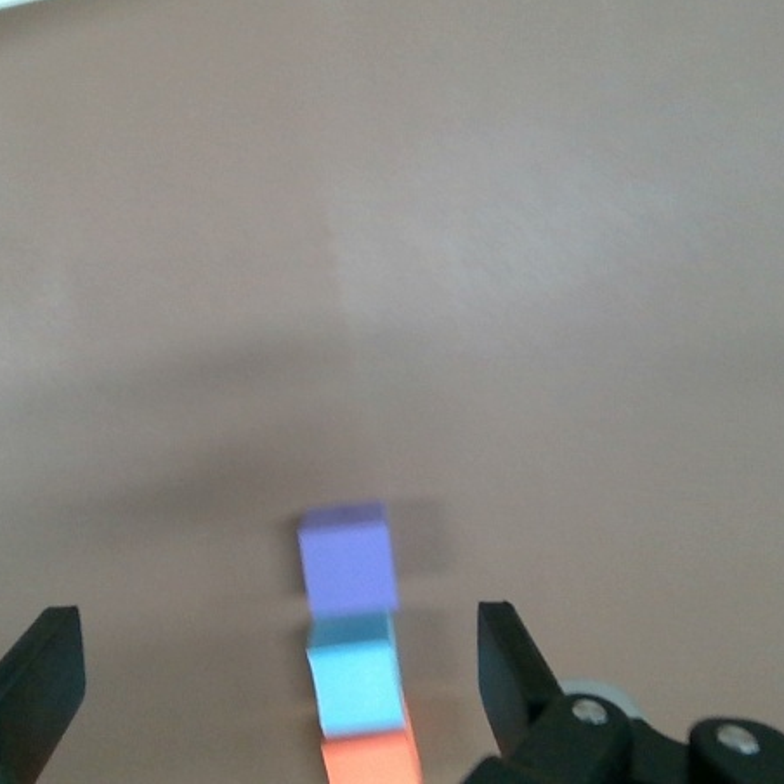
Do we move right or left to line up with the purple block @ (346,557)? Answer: right
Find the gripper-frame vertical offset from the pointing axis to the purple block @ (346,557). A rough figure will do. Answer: down by 10 cm
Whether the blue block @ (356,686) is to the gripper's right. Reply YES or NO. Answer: YES
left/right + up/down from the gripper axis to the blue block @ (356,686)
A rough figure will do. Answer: right by 4 cm, down by 20 cm
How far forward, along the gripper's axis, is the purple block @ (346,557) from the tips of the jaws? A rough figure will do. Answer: approximately 29 cm
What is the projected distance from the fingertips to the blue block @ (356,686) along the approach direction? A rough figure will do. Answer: approximately 29 cm
